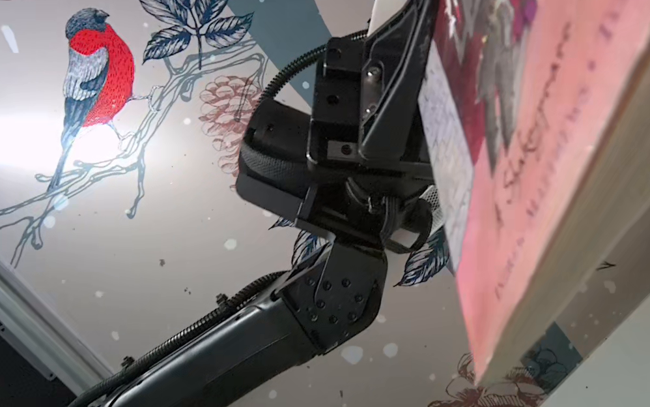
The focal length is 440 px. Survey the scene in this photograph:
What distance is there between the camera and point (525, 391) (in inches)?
27.32

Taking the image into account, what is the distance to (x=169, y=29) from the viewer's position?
707 millimetres

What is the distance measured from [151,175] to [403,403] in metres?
0.509

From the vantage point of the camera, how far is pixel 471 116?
117 mm

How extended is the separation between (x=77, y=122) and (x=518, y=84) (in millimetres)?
747

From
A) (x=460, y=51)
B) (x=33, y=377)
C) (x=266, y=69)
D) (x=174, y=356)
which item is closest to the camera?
(x=460, y=51)

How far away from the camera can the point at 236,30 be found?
70.0cm

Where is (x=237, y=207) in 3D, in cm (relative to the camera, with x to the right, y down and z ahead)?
(-12.3, 0.5, 71.7)

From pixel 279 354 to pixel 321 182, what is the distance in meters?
0.123

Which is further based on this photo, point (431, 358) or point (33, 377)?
point (33, 377)

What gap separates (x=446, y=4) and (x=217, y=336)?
0.276 m

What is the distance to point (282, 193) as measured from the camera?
323 millimetres

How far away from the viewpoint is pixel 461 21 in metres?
0.131

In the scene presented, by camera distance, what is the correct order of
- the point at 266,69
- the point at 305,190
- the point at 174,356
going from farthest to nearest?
the point at 266,69, the point at 174,356, the point at 305,190

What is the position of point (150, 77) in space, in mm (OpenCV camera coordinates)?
(-240, -172, 713)

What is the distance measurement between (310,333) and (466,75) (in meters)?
0.242

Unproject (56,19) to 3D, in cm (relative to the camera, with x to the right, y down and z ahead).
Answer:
(-35.8, -24.0, 71.6)

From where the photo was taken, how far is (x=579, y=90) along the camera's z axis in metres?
0.061

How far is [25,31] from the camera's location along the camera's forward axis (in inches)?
28.33

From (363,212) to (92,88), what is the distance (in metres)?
0.564

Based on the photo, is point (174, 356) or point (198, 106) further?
point (198, 106)

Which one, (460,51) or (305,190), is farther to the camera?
(305,190)

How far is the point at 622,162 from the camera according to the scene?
58mm
